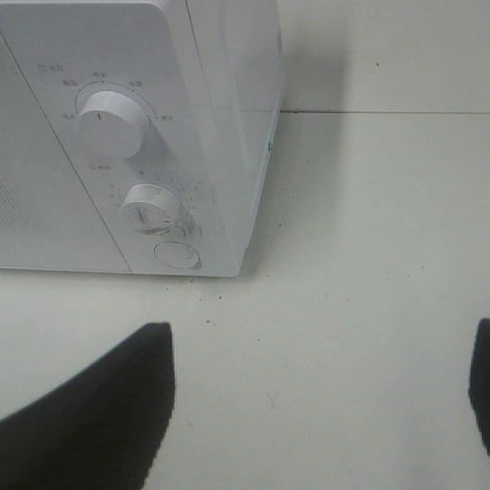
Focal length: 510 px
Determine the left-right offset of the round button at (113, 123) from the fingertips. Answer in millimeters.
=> About 112 millimeters left, I think.
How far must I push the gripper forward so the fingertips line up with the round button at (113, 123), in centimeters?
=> It's 19.0 centimeters.
